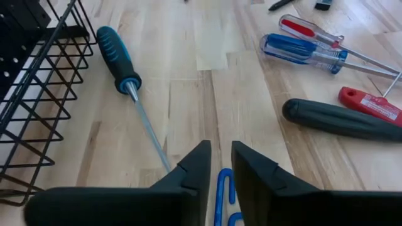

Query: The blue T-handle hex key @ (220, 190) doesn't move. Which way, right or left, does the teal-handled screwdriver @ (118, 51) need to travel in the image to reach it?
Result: right
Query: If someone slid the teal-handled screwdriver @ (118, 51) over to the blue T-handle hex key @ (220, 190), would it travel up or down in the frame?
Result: down
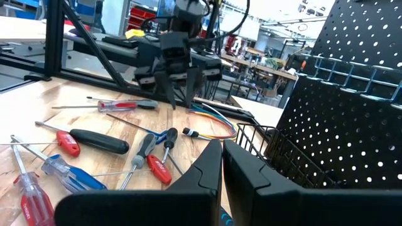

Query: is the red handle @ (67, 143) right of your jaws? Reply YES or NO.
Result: NO
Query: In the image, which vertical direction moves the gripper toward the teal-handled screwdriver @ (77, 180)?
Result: down
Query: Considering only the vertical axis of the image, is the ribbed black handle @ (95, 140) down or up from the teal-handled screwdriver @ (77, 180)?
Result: up
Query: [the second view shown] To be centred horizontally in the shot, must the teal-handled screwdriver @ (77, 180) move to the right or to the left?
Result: right
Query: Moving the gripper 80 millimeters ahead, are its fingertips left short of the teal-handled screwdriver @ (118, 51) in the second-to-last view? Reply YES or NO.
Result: YES
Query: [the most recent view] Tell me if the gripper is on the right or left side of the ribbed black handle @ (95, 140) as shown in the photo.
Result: right
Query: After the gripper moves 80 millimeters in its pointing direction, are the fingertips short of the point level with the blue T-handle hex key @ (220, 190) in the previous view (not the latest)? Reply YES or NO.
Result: NO
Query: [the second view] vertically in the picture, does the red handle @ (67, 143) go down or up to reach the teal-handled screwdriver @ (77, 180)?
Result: down
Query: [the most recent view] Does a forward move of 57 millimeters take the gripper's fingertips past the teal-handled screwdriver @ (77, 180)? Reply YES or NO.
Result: NO
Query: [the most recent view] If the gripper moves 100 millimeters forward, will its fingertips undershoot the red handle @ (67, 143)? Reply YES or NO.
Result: YES
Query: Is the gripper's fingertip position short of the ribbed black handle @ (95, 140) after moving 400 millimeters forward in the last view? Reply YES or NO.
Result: NO
